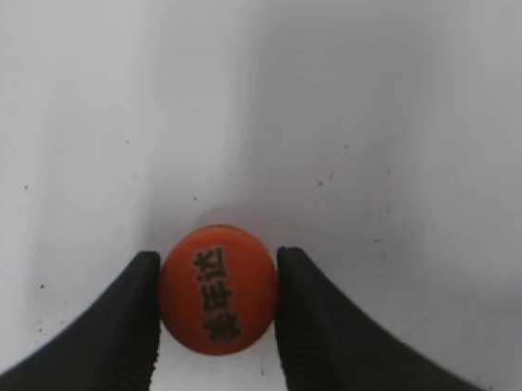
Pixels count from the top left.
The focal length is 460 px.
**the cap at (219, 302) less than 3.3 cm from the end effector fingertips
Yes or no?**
Yes.

